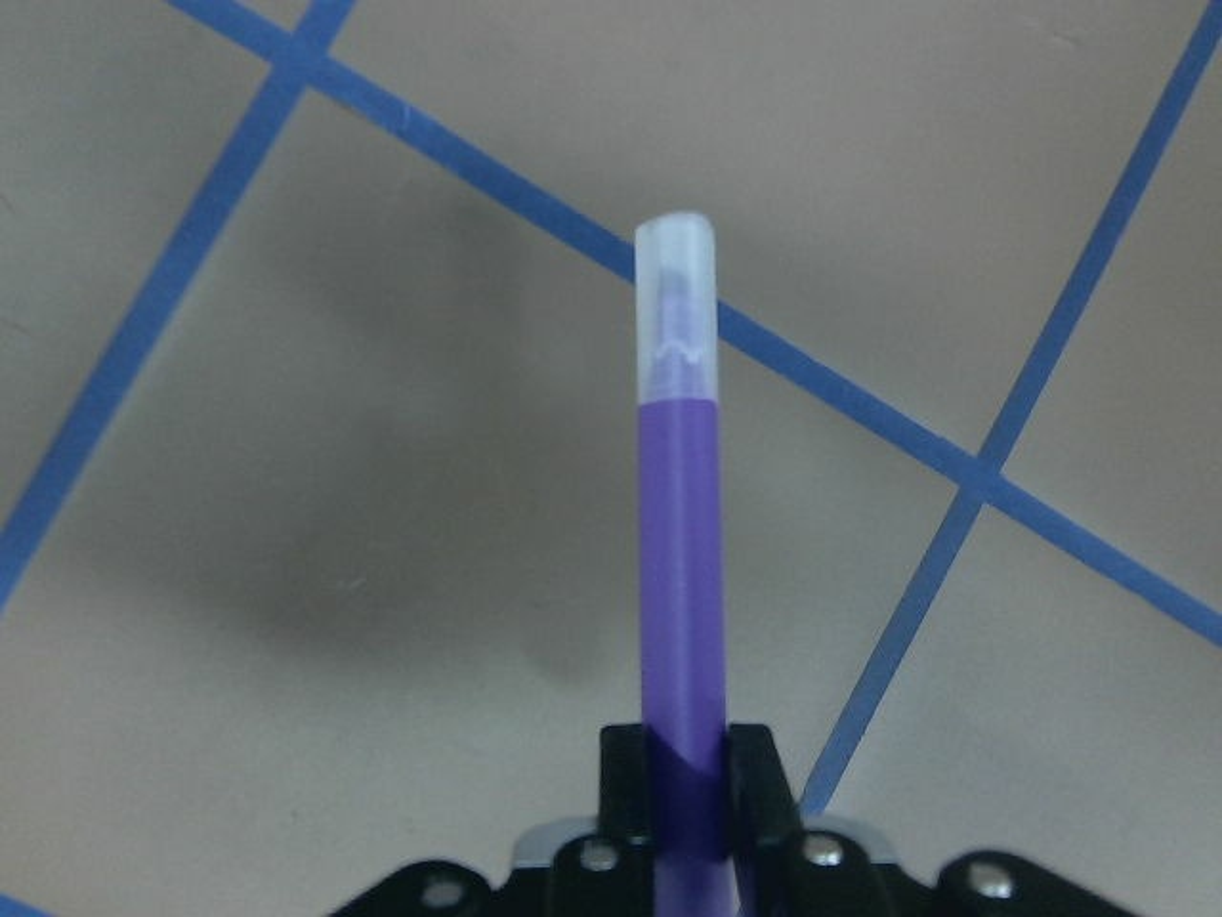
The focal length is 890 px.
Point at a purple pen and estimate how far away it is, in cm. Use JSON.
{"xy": [676, 287], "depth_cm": 17.5}
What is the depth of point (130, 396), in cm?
23.8
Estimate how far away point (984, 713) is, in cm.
28.7
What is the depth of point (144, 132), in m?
0.236
